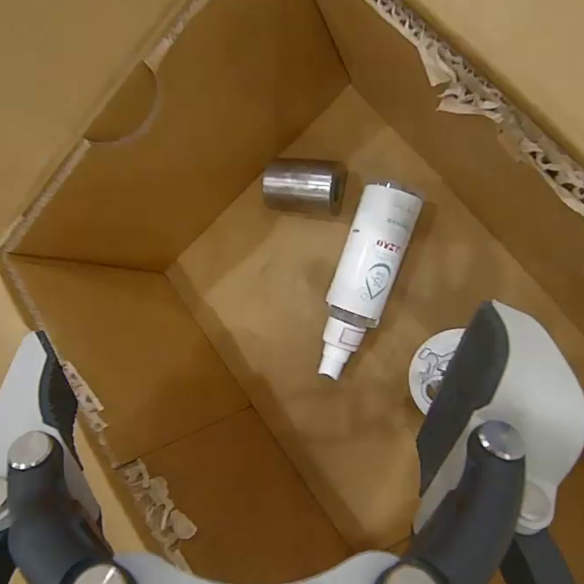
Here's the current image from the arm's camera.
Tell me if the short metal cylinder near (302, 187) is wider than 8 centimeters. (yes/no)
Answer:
no
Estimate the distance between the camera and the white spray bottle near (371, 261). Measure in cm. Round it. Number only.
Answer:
27
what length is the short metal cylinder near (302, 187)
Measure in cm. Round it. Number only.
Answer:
6
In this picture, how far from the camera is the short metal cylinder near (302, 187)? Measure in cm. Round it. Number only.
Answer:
30
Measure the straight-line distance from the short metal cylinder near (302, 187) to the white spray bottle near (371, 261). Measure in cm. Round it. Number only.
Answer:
8
